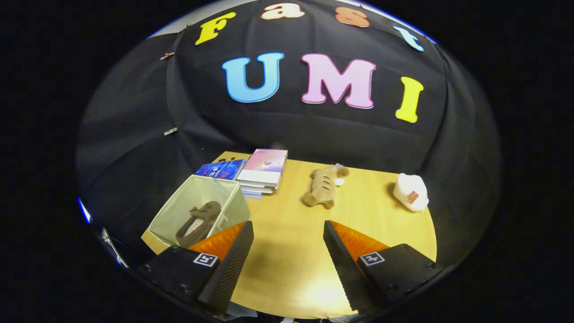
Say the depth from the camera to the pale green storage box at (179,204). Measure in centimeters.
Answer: Approximately 35.4 cm.
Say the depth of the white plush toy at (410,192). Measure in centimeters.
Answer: Approximately 41.0 cm.
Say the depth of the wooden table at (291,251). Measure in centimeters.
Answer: Approximately 36.6 cm.
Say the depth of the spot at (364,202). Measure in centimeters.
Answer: Approximately 51.9 cm.
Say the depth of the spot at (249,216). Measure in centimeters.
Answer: Approximately 46.1 cm.
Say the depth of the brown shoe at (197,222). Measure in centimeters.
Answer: Approximately 39.3 cm.
